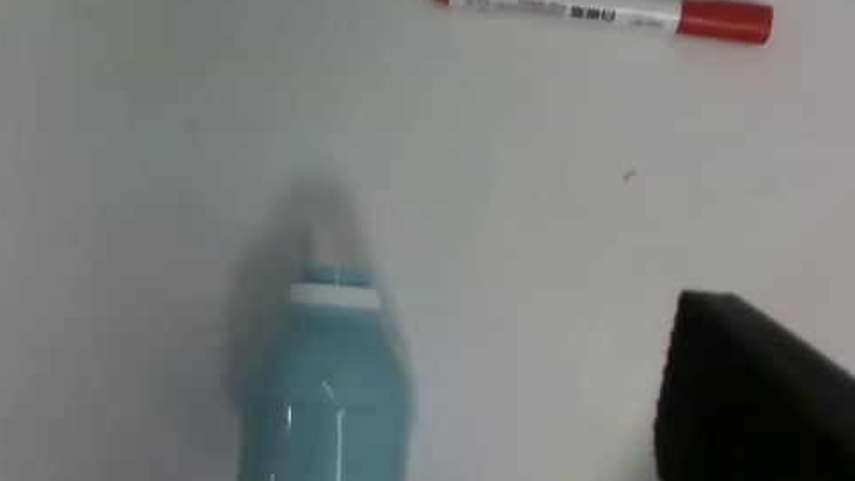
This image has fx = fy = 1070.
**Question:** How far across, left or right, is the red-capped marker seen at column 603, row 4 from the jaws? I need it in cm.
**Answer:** Right 13.4 centimetres.

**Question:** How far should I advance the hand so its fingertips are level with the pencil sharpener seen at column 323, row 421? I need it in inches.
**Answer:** Approx. 7.8 inches.

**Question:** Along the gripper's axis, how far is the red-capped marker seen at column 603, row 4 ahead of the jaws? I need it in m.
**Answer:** Approx. 0.349 metres.

